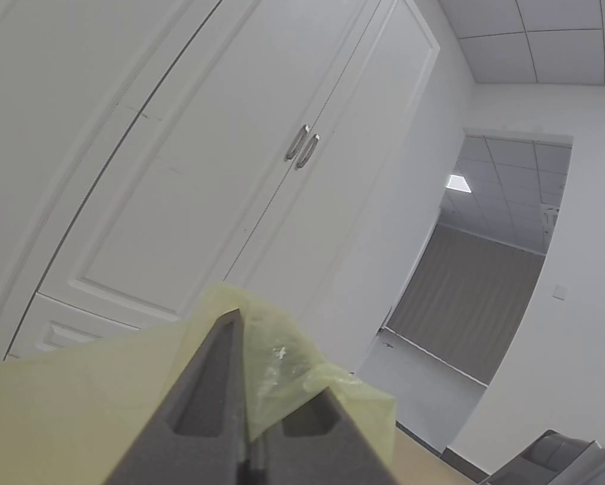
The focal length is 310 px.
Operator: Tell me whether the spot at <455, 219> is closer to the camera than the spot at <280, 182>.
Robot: No.
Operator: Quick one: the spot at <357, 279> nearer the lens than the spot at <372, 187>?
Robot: No.
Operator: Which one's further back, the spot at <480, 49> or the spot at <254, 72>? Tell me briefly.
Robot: The spot at <480, 49> is more distant.
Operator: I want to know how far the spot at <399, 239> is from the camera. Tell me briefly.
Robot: Roughly 7.9 feet from the viewpoint.
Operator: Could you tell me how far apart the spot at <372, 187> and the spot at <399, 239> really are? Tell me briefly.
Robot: My estimate is 4.8 feet.
